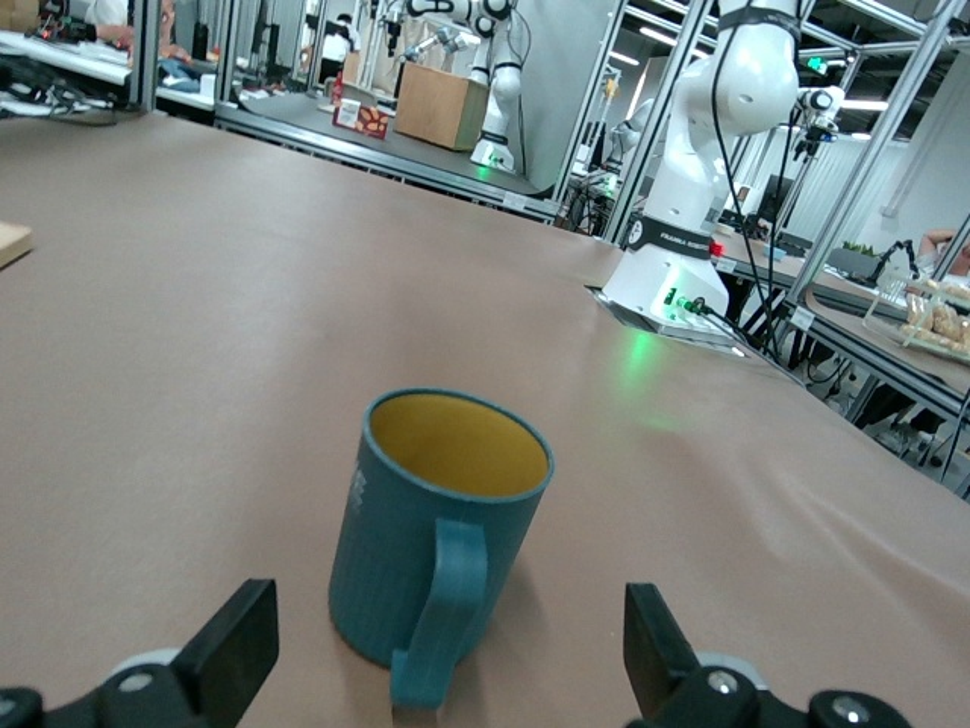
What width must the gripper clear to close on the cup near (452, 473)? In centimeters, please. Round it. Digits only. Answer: 7
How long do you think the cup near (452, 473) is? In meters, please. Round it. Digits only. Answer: 0.12
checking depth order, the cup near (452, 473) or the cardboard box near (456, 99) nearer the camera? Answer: cup
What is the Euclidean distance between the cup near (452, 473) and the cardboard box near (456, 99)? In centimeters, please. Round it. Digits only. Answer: 287
